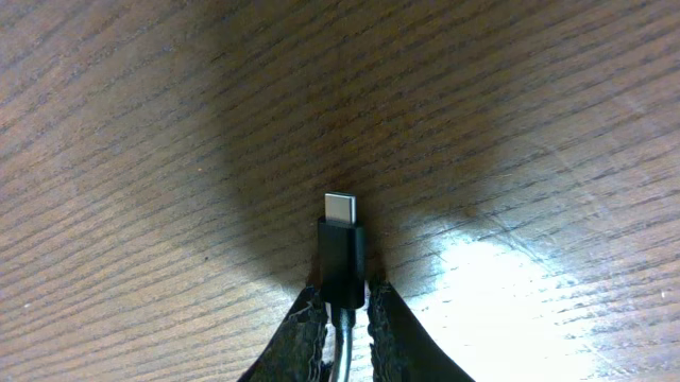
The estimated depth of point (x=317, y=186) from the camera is 8.8 cm.
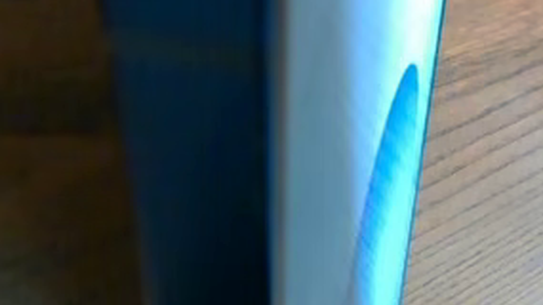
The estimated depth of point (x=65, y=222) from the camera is 8.1 cm.
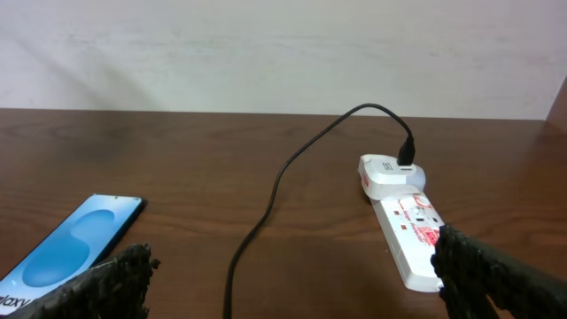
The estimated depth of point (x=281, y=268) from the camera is 28.8 cm.
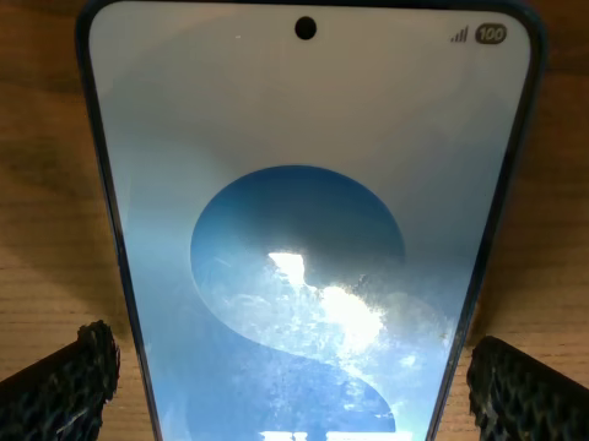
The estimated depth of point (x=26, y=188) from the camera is 8.5 cm.
